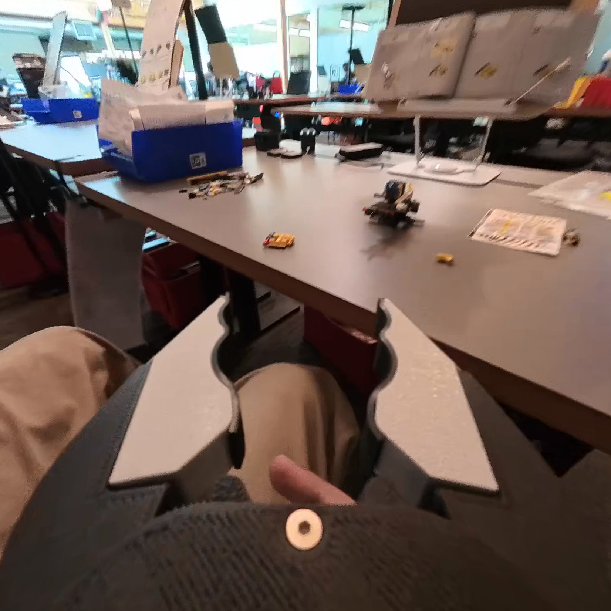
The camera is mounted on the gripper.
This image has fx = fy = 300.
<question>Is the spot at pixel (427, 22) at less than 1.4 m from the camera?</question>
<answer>yes</answer>
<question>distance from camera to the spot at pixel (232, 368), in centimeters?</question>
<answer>115.6 cm</answer>
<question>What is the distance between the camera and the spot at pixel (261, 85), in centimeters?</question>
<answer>288.0 cm</answer>
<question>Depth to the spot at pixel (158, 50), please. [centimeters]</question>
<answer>131.1 cm</answer>
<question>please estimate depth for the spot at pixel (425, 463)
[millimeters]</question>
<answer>62 mm</answer>
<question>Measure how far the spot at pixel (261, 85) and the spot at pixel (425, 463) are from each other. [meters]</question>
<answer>3.510 m</answer>
